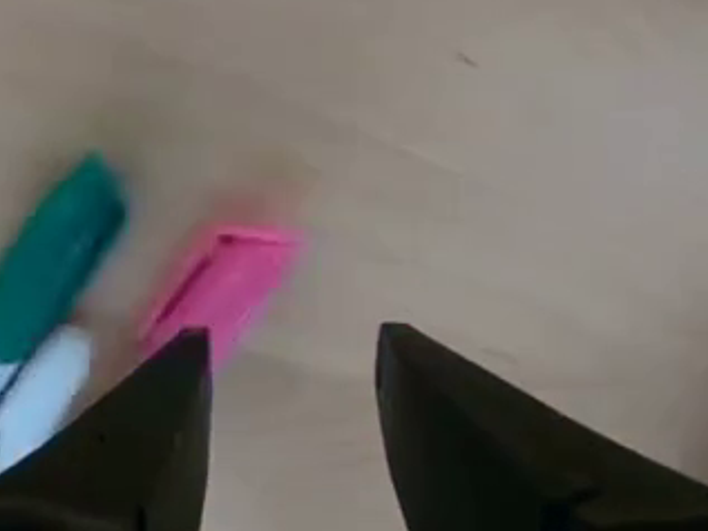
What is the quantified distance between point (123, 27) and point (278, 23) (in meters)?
0.03

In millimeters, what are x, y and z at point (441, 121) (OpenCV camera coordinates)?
(16, -28, 145)

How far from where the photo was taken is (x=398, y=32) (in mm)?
134

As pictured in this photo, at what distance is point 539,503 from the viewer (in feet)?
0.21

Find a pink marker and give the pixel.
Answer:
(219, 288)

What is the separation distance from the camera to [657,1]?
6.08 inches

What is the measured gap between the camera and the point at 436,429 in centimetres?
8.6

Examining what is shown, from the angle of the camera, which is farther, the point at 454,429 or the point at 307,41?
the point at 307,41

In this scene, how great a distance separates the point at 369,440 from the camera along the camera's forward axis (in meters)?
0.18

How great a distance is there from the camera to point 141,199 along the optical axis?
0.429 feet

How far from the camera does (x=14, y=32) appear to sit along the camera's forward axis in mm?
110

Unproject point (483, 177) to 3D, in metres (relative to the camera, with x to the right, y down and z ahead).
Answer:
(0.026, -0.018, 0.155)

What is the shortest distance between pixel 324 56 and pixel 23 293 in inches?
2.78

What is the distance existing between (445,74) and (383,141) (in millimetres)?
17

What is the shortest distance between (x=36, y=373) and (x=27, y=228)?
31mm

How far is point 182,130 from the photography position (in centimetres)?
12.7

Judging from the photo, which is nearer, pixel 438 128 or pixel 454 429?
pixel 454 429

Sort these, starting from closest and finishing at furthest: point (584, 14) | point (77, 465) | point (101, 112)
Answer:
point (77, 465), point (101, 112), point (584, 14)
